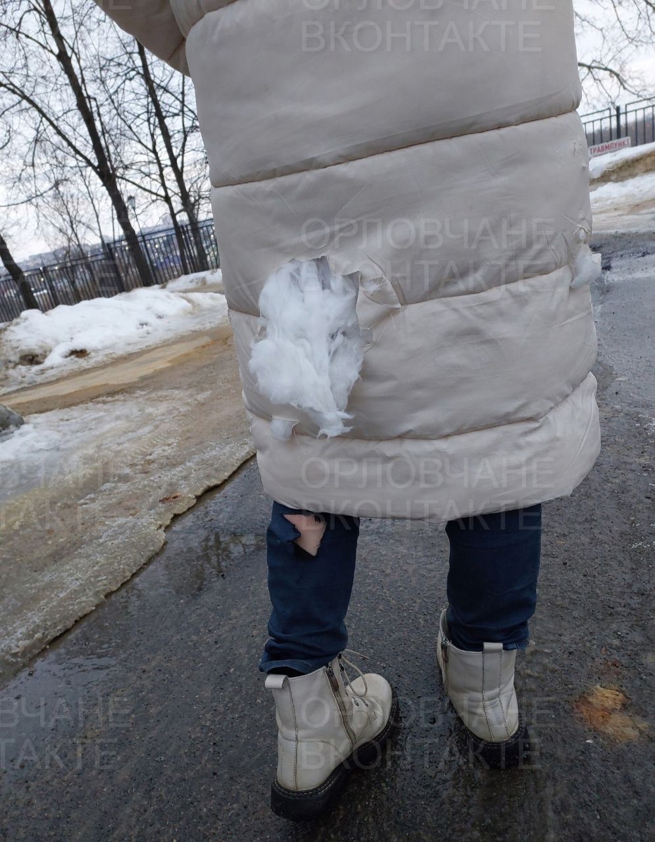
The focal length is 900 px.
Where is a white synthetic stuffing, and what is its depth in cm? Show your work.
Position in the image: (309, 345)
Edge pixels: (306, 260), (319, 435)
Size in the image = √((319 - 306)² + (435 - 260)²) = 175 px
True size ≈ 22.2 cm
Depth = focal length × true size / size in the image = 900 × 22.2 / 175 = 114.2 cm
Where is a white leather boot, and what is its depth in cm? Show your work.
Position in the image: (326, 733)
Edge pixels: (284, 817), (358, 668)
Size in the image = √((358 - 284)² + (817 - 668)²) = 166 px
True size ≈ 24.9 cm
Depth = focal length × true size / size in the image = 900 × 24.9 / 166 = 135.0 cm
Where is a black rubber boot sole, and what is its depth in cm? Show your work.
Position in the image: (334, 781)
Edge pixels: (282, 817), (396, 726)
Size in the image = √((396 - 282)² + (817 - 726)²) = 146 px
True size ≈ 21.7 cm
Depth = focal length × true size / size in the image = 900 × 21.7 / 146 = 133.8 cm
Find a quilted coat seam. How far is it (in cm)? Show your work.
Position in the image: (382, 152)
Edge pixels: (213, 184), (574, 111)
Size in the image = √((574 - 213)² + (184 - 111)²) = 368 px
True size ≈ 47.4 cm
Depth = focal length × true size / size in the image = 900 × 47.4 / 368 = 115.9 cm
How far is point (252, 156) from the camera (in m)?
1.128
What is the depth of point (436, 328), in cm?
113.0
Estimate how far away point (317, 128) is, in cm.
108.2
